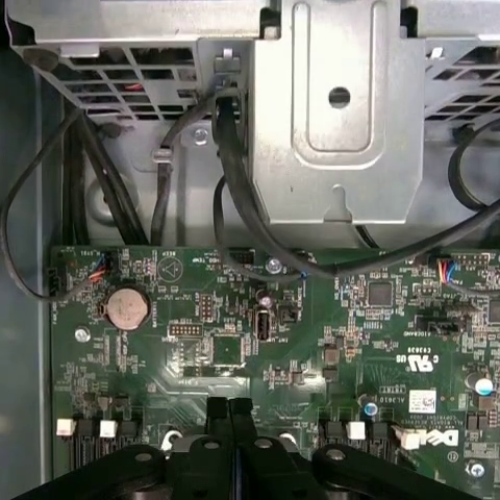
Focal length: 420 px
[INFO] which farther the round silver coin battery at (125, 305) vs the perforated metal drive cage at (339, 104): round silver coin battery
